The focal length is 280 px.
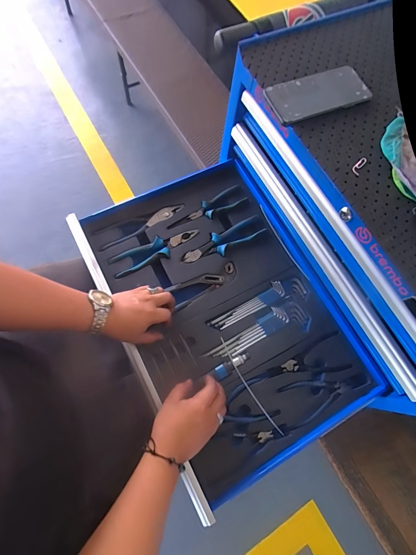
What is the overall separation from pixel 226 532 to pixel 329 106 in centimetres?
141.2

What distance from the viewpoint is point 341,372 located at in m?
0.563

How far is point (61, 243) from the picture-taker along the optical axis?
1.447 meters

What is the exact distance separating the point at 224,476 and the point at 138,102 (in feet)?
6.007

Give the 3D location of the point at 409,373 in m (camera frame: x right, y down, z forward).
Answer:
(0.342, 0.163, 0.482)

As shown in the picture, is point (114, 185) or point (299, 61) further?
point (114, 185)

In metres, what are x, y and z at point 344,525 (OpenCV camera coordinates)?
(0.541, 0.985, 1.127)

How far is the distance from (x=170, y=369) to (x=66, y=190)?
131.3 centimetres

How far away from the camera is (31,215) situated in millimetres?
1449

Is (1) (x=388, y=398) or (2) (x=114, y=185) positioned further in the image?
(2) (x=114, y=185)

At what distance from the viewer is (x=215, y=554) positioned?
1.056m

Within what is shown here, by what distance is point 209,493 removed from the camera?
474 millimetres

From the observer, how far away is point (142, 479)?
14.99 inches

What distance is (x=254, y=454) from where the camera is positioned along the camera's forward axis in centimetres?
51.6

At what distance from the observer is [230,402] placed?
1.737 feet

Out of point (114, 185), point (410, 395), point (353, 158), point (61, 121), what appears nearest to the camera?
point (353, 158)

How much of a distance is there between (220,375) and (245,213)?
13.93 inches

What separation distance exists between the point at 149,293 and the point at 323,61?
0.495 metres

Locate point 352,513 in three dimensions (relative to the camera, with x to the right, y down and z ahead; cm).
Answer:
(57.2, 93.7, 112.5)

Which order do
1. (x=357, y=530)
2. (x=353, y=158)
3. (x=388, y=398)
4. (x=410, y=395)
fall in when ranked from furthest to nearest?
(x=357, y=530) → (x=388, y=398) → (x=410, y=395) → (x=353, y=158)

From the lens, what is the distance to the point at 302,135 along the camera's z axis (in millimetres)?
435

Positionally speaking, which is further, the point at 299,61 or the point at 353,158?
the point at 299,61
